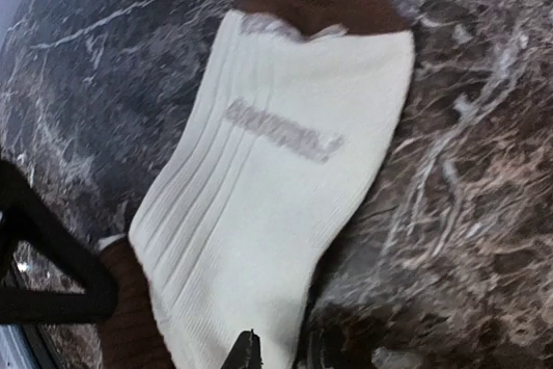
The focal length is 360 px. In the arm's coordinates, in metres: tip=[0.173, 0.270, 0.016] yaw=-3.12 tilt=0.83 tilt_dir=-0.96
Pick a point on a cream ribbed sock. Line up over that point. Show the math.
Cream ribbed sock: at (275, 162)
Going straight down, the gripper lands at: (284, 346)
Offset right in the image ≈ -0.007 m
Offset up in the image ≈ 0.056 m
Image right, in the arm's axes = (cos(yaw), sin(yaw)) = (cos(-3.12), sin(-3.12)) = (-1.000, -0.022)
Image up, in the arm's axes = (-sin(yaw), cos(yaw)) = (0.022, -1.000)
Move = offset right × image right + offset up × image up = -0.007 × (-1.000, -0.022) + 0.056 × (0.022, -1.000) = (0.008, -0.056) m
New position = tip + move = (0.173, 0.270) + (0.008, -0.056) = (0.181, 0.214) m
Length of the move = √(0.008² + (-0.056)²) = 0.057 m
Lined up before moving (within 0.02 m)? 0.057 ≥ 0.02, so no
